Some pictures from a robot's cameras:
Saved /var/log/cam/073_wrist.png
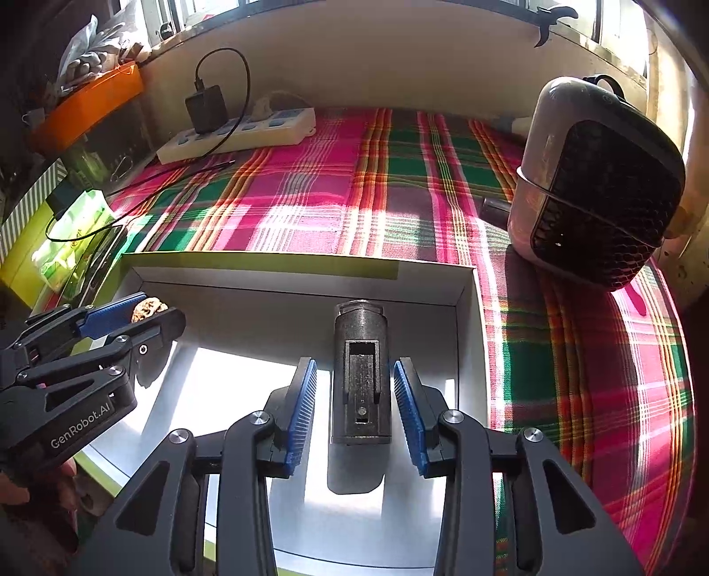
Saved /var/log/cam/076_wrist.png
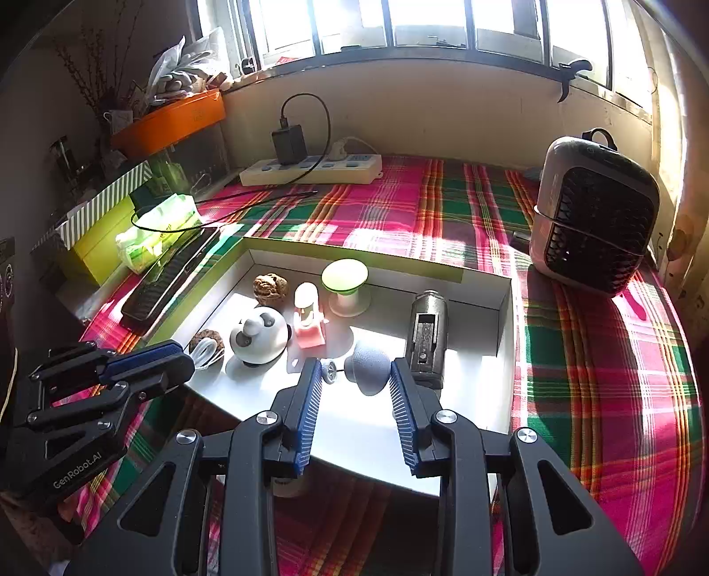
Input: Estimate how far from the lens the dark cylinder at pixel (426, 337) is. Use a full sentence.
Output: Looking through the camera, the dark cylinder at pixel (426, 337) is about 16.5 centimetres away.
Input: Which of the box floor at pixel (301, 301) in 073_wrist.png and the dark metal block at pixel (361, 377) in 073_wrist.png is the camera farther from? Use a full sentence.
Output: Comparing how far the box floor at pixel (301, 301) in 073_wrist.png and the dark metal block at pixel (361, 377) in 073_wrist.png are from the camera, the farther is the box floor.
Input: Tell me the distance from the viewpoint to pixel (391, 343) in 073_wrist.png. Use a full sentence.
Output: From where the picture was taken, pixel (391, 343) in 073_wrist.png is about 14.1 centimetres away.
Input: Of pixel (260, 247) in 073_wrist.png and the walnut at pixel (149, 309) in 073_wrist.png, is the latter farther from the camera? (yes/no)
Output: No.
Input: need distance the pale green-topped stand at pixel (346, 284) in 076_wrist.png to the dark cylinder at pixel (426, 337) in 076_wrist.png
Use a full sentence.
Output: The straight-line distance between the pale green-topped stand at pixel (346, 284) in 076_wrist.png and the dark cylinder at pixel (426, 337) in 076_wrist.png is 6.7 centimetres.
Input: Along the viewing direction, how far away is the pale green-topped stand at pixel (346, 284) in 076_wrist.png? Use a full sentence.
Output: From the look of it, the pale green-topped stand at pixel (346, 284) in 076_wrist.png is 19.2 centimetres from the camera.
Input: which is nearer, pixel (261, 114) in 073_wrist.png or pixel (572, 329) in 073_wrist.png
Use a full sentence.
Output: Of pixel (261, 114) in 073_wrist.png and pixel (572, 329) in 073_wrist.png, nearest the camera position is pixel (572, 329) in 073_wrist.png.
